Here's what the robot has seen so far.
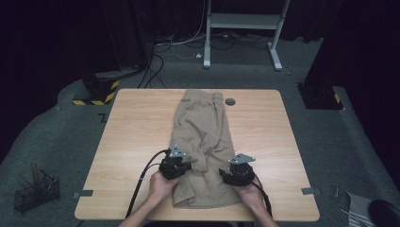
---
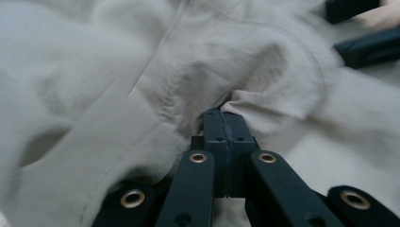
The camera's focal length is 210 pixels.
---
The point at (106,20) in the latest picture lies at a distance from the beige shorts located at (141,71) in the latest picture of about 5.1cm.
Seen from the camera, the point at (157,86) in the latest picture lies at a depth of 12.3cm.
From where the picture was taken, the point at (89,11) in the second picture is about 14.6cm away.
